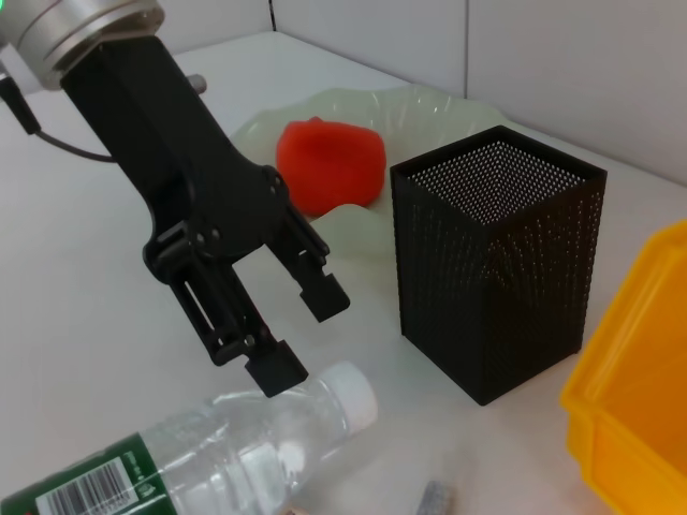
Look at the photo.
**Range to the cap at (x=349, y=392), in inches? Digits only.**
11.3

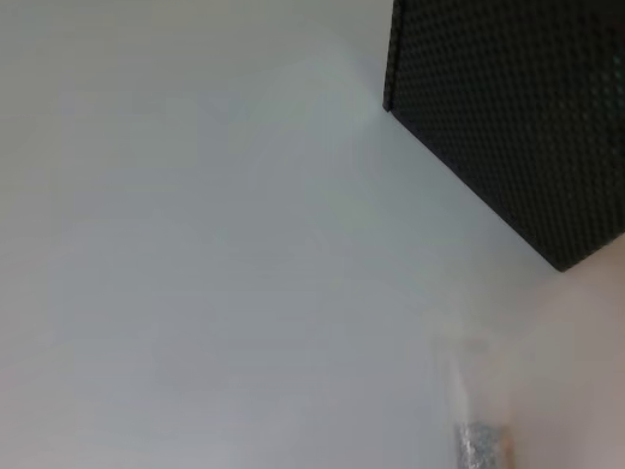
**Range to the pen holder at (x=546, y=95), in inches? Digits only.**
6.0

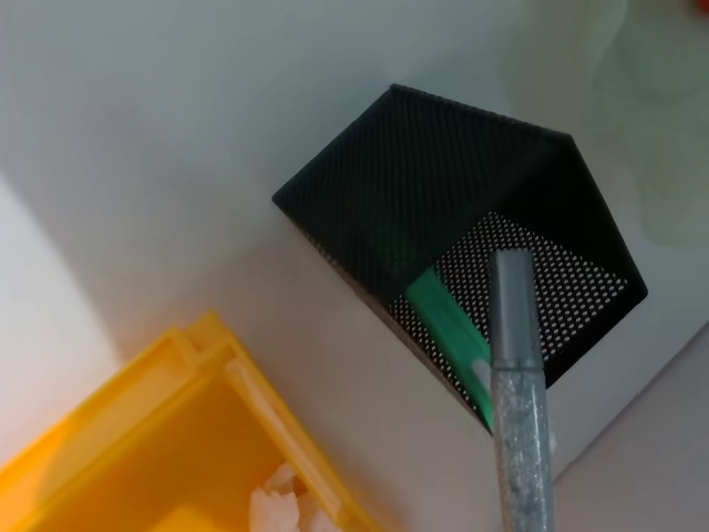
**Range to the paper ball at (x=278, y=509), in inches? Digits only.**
11.6

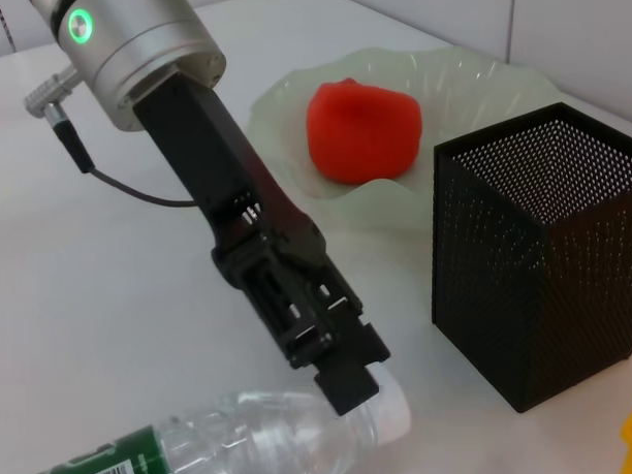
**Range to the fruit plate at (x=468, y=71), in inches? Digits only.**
19.6

